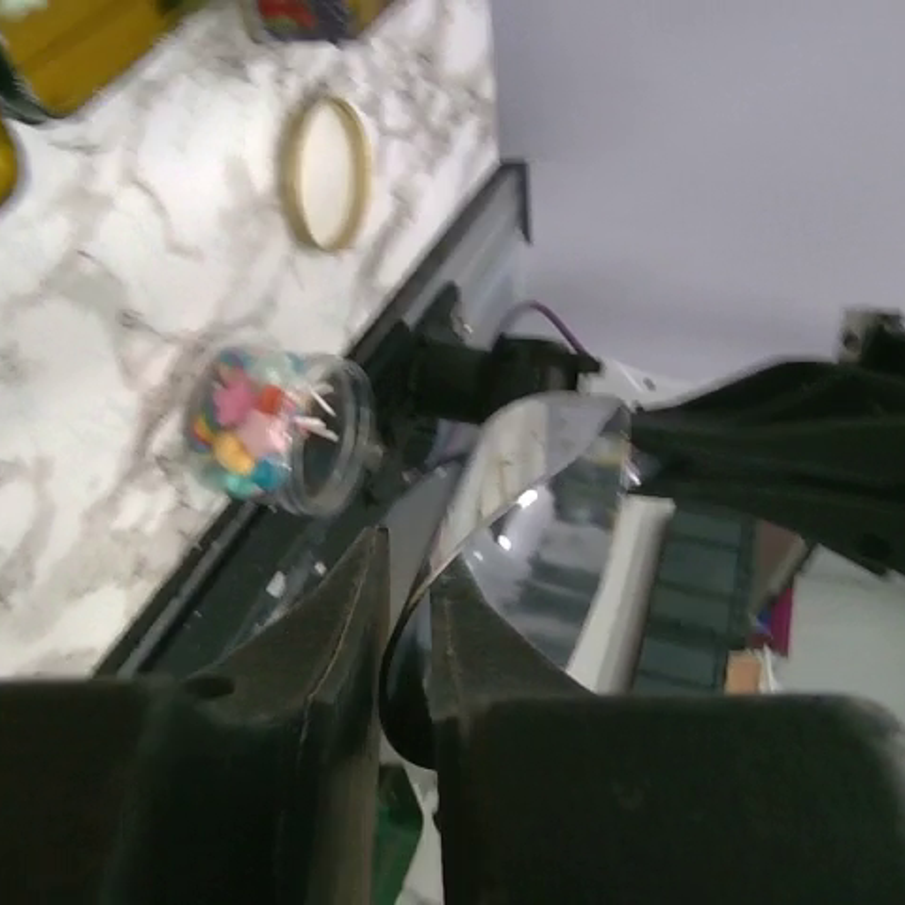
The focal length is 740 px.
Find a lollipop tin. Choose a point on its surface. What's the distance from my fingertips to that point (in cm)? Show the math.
Where the fingertips would meet: pixel (412, 555), depth ~ 14.9 cm
Lollipop tin: pixel (278, 428), depth ~ 35.4 cm
Ahead = object depth - fingertip depth = 35.4 - 14.9 = 20.5 cm
Right of the fingertips ~ -7.3 cm
Down from the fingertips ~ -3.4 cm
Distance = sqrt(ahead**2 + right**2 + down**2) = sqrt(20.5**2 + (-7.3)**2 + (-3.4)**2) = 22.0 cm
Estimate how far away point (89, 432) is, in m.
0.31
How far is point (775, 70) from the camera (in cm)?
61.9
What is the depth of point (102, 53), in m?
0.23
